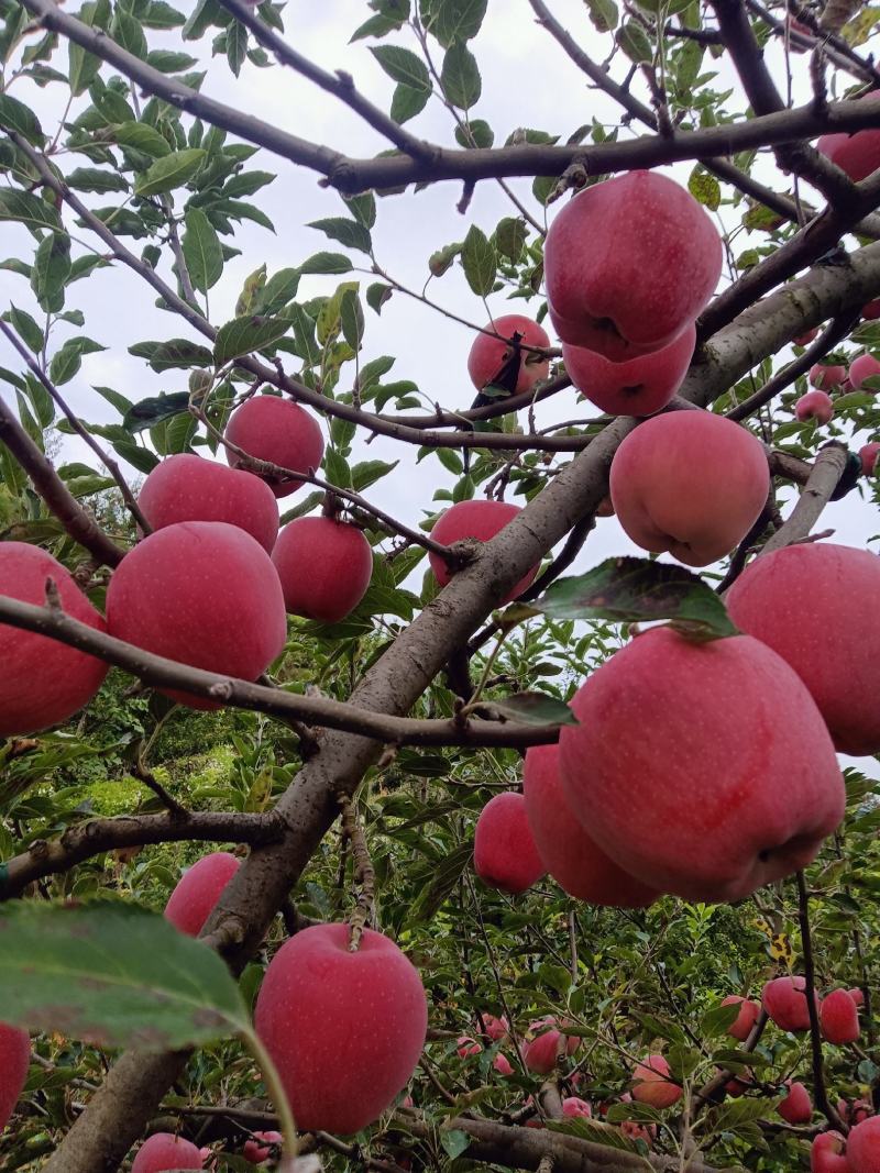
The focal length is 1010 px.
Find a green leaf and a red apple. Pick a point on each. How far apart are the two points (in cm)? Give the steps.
Green leaf: pixel (639, 597), depth ≈ 28.6 cm
Red apple: pixel (703, 774), depth ≈ 28.4 cm
Difference in the image plane ≈ 5.3 cm
Depth difference = 28.6 − 28.4 = 0.2 cm
Total distance = √(difference in the image plane² + depth difference²) = √(5.3² + 0.2²) = 5.3 cm
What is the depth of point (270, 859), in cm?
36.0
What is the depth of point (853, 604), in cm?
33.6
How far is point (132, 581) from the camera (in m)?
0.364
